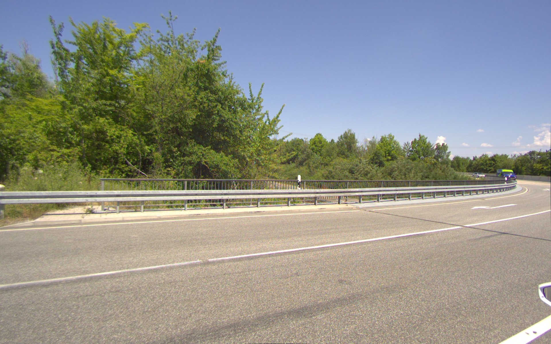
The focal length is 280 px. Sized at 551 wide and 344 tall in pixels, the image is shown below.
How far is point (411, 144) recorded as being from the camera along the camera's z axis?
7728cm

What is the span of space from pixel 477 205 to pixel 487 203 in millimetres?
1748

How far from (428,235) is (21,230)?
379 inches

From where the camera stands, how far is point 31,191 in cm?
760

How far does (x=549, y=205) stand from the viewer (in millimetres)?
14070

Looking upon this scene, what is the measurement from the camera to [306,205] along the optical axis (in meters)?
11.2

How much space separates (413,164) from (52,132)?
6975 cm

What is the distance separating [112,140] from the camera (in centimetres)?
1407

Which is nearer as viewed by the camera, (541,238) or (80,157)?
(541,238)

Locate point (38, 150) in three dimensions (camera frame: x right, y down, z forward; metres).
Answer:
(-11.78, -1.14, 13.90)

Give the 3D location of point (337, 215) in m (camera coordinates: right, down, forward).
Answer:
(2.06, 1.36, 9.69)

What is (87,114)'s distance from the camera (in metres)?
13.8

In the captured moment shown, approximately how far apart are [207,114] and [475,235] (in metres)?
13.1

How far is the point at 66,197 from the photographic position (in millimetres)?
7945

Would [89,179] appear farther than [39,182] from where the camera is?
Yes

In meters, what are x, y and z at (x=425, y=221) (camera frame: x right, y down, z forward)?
(4.68, 1.45, 8.93)

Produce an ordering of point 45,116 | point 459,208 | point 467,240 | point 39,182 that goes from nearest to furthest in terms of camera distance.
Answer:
point 467,240, point 39,182, point 459,208, point 45,116

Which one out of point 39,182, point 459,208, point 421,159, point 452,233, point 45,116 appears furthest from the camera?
point 421,159

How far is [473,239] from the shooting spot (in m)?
6.67

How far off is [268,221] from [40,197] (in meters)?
6.26

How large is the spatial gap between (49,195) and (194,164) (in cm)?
896

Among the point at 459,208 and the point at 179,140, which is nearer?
the point at 459,208

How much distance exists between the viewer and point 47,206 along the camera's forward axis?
8.39 metres
